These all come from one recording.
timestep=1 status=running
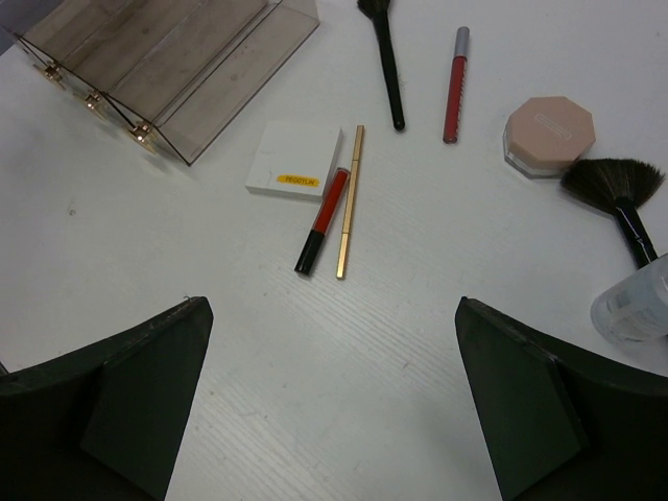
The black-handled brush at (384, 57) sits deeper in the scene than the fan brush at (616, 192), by 0.091m.
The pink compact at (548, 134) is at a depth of 0.326m.
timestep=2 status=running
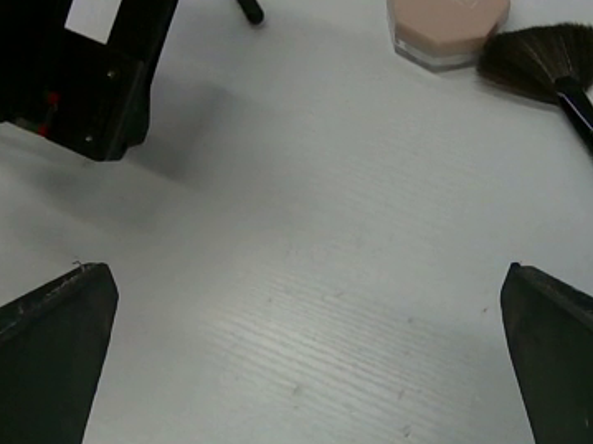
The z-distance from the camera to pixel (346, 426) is 0.302m.
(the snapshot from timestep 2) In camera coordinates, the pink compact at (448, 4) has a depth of 0.346m.
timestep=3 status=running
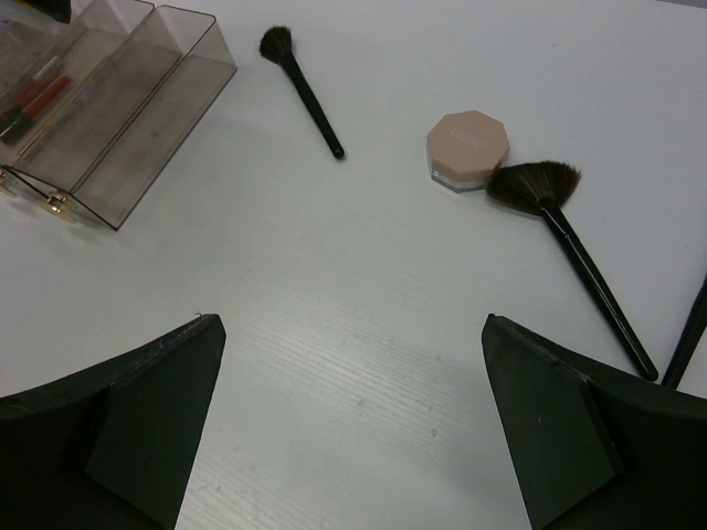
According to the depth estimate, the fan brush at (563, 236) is 0.327m from the camera.
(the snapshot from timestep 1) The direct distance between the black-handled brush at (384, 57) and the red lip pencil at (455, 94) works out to 0.083m.
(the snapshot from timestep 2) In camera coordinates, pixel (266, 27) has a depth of 0.389m.
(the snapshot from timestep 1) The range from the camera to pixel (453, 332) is 0.310m.
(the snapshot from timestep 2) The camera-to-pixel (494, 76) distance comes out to 0.346m.
